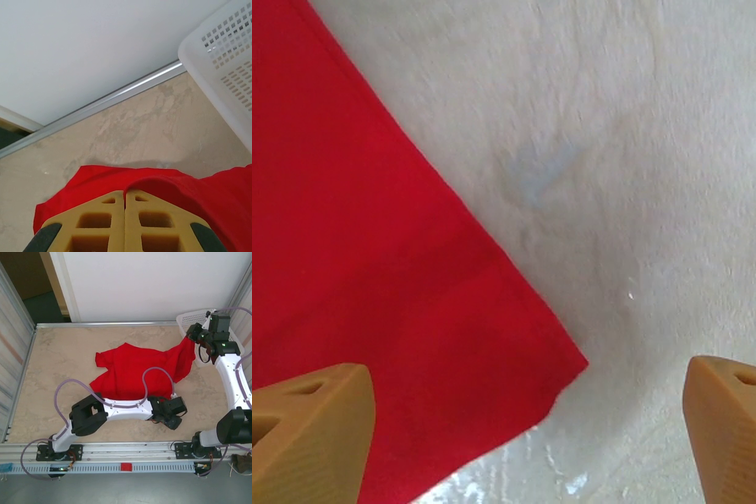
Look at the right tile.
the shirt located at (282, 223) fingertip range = 7 centimetres
